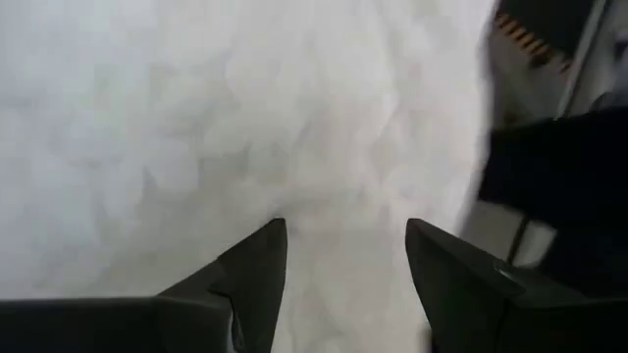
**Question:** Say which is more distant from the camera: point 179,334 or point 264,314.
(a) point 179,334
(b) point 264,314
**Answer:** (b) point 264,314

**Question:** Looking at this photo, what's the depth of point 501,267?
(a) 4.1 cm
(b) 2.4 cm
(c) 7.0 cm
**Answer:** (c) 7.0 cm

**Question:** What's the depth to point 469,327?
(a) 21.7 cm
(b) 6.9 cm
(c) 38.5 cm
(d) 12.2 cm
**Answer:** (b) 6.9 cm

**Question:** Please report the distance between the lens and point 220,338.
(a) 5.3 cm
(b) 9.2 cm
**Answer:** (a) 5.3 cm

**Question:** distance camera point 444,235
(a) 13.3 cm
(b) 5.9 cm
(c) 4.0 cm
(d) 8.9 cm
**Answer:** (d) 8.9 cm

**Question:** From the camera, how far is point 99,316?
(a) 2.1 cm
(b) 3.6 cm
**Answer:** (b) 3.6 cm

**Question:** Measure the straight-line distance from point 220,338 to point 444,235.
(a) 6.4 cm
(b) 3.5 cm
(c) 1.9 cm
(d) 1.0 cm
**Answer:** (a) 6.4 cm

